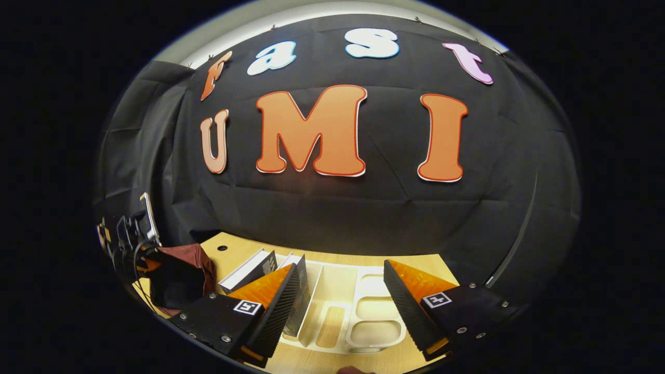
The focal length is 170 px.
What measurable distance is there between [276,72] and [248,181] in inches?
18.95

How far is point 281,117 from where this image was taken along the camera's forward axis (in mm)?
453

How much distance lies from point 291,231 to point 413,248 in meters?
0.484

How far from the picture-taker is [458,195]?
435 millimetres

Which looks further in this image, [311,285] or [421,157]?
[421,157]

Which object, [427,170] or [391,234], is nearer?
[427,170]

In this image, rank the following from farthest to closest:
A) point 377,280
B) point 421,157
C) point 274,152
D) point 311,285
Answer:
point 274,152 > point 421,157 > point 311,285 > point 377,280

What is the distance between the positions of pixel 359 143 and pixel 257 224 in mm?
541

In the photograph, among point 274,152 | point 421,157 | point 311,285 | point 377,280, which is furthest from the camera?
point 274,152

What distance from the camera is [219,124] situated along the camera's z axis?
51.1 cm

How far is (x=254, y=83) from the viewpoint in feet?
1.476

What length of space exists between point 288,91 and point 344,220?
1.729 feet

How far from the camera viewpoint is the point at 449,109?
0.348 meters

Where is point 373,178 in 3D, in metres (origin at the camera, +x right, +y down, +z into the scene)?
(0.115, -0.042, 0.464)

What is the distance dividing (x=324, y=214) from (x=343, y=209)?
7.1 centimetres

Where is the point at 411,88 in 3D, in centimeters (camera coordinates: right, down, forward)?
(23.1, -34.7, 35.9)

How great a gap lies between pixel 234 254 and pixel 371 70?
3.073ft

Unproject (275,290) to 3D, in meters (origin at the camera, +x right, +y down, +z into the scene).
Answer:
(-0.041, 0.081, 0.094)

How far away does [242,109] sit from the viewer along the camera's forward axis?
0.477 metres

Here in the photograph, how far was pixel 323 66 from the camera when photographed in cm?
39.5

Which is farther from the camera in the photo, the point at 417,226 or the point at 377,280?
the point at 417,226

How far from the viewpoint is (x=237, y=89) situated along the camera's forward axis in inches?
18.33

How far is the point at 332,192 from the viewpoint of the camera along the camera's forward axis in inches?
19.98
